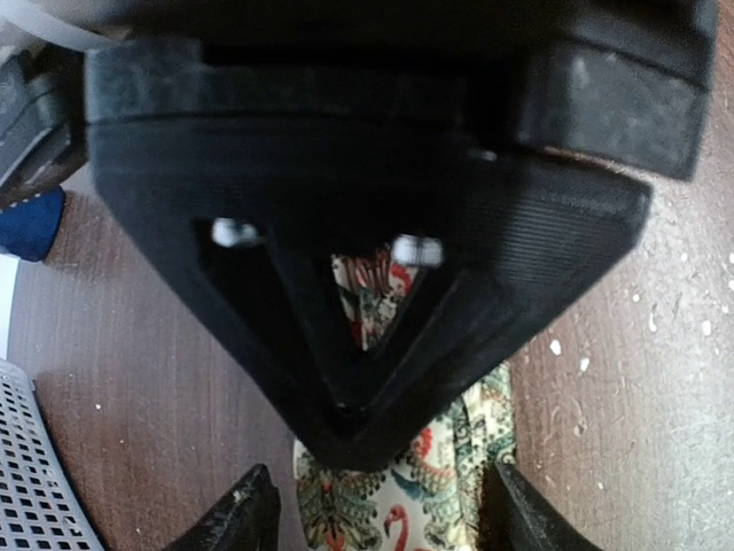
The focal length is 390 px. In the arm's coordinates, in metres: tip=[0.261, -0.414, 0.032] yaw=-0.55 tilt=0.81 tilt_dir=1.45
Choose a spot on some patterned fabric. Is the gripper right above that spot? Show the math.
Patterned fabric: at (416, 505)
Going straight down, the gripper lands at: (381, 483)
Gap right in the image ≈ 0.012 m
Gap up in the image ≈ -0.004 m
Image right, in the arm's axes = (cos(yaw), sin(yaw)) = (cos(-0.55), sin(-0.55)) = (0.853, -0.523)
Image up, in the arm's axes = (-sin(yaw), cos(yaw)) = (0.523, 0.853)
Move = gap right * image right + gap up * image up = 0.012 * (0.853, -0.523) + (-0.004) * (0.523, 0.853) = (0.008, -0.010) m
Goal = tip + move = (0.261, -0.414) + (0.008, -0.010) = (0.269, -0.424) m
Length of the move = sqrt(0.008^2 + (-0.010)^2) = 0.013 m
Lined up (within 0.02 m)? 0.013 < 0.02, so yes
